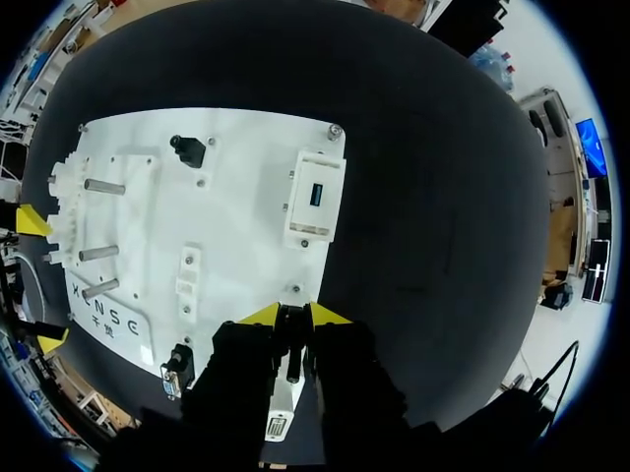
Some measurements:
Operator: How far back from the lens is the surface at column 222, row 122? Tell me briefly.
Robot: Looks like 0.130 m.
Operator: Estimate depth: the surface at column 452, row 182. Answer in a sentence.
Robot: It's roughly 0.149 m from the lens.
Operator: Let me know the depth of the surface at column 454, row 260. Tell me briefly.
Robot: Close to 0.153 m.
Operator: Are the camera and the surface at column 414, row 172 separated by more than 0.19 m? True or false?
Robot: false
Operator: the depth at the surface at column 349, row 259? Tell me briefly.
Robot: Maybe 0.147 m.
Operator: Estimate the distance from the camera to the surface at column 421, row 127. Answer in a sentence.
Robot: I'd say 0.146 m.
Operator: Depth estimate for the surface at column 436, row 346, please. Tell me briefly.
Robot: About 0.157 m.
